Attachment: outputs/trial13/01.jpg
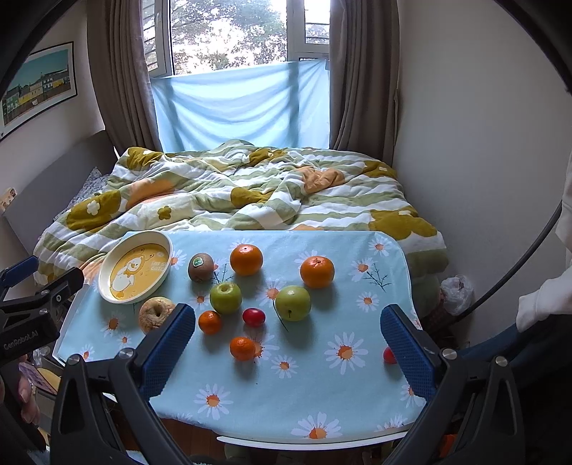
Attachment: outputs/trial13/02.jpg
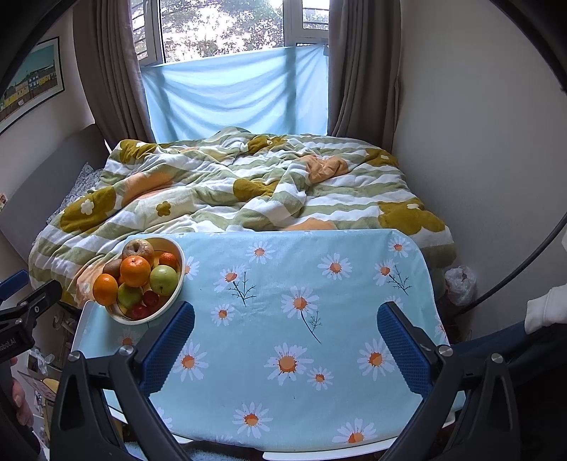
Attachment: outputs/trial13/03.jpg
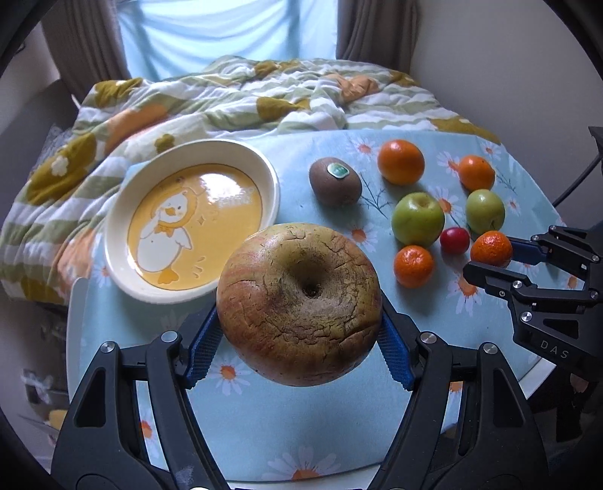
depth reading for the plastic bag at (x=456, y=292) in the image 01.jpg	61.9 cm
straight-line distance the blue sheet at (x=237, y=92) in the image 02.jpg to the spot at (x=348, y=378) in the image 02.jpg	160.2 cm
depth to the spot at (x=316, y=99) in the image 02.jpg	127.2 cm
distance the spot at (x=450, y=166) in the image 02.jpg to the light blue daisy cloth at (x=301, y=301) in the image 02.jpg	88.9 cm
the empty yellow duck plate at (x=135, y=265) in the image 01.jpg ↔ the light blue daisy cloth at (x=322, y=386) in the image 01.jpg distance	44.1 cm
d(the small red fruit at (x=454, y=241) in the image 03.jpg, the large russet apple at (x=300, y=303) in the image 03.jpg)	19.5 cm
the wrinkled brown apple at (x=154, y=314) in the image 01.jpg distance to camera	27.7 cm
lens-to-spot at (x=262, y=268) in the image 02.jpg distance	39.7 cm
